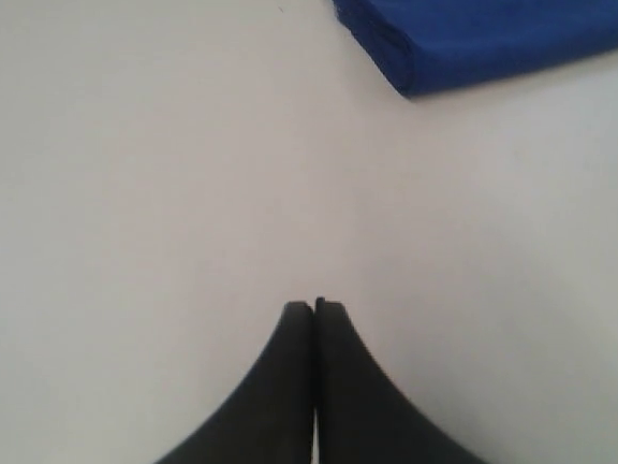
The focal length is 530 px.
**Question:** Quick one: depth of the towel at [490, 20]? A rough figure will do. Spell it out.
**Answer:** thirteen inches

**Question:** Does the spot at pixel [269, 53] lie farther from the camera than the spot at pixel [416, 396]? (Y/N)
**Answer:** Y

**Question:** If I'm looking through this camera, how far away is the spot at pixel [186, 119]? A rough figure will do. Spell it out.
**Answer:** twelve inches

**Question:** So how far is the towel at [490, 20] from the spot at pixel [395, 228]? A rough figure will do. Spell it out.
**Answer:** seven inches

**Question:** hey which is further back, the spot at pixel [243, 75] or the spot at pixel [509, 258]
**Answer:** the spot at pixel [243, 75]

